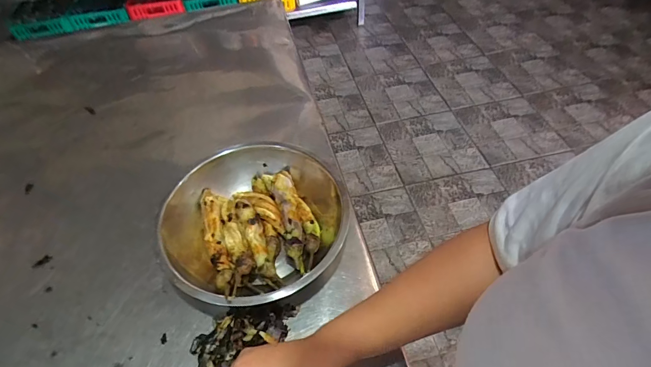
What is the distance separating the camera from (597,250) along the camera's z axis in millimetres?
180

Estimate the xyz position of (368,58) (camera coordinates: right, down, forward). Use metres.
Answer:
(0.276, -0.804, 2.342)

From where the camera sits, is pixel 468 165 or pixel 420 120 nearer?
pixel 468 165

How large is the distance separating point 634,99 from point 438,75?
1.05 m

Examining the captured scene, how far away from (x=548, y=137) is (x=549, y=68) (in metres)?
0.71

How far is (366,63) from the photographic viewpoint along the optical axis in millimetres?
2294

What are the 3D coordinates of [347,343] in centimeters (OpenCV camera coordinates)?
(1.9, 14.1, 32.2)

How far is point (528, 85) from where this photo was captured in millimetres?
2147

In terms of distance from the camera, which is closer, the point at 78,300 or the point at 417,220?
the point at 78,300

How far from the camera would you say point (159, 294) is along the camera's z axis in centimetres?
48.2

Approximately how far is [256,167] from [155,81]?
415 millimetres

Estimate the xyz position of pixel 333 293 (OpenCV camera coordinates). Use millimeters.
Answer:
(11, 142, 474)

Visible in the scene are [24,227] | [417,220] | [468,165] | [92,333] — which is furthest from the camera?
[468,165]

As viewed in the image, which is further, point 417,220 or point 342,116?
point 342,116

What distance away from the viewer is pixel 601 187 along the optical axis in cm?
22.2

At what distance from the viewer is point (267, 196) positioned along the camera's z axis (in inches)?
21.28

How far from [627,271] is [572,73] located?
2.53 meters

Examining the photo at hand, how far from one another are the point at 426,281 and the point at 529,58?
247.9 cm

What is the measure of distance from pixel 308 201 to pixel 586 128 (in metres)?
1.91

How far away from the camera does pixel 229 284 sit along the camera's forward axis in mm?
430

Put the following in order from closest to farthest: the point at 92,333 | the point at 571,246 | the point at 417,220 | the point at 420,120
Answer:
the point at 571,246
the point at 92,333
the point at 417,220
the point at 420,120

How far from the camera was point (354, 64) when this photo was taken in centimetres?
226.4

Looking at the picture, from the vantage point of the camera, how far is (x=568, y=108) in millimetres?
1983
